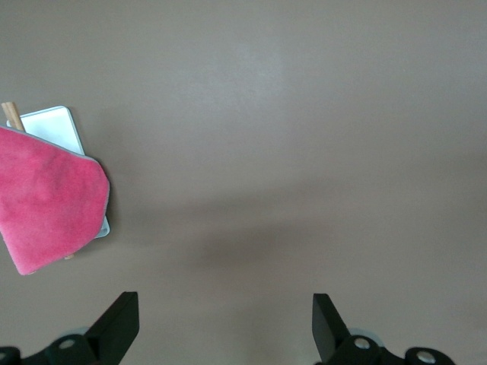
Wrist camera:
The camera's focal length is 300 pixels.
Along the gripper's pointing direction, the towel at (49, 202) lies ahead of the fingertips by 0.283 m.
To bring the tool in line with the towel at (49, 202), nudge it left.
To bring the jaws onto the towel at (49, 202) vertically in the wrist view, the gripper should travel 0.012 m up.
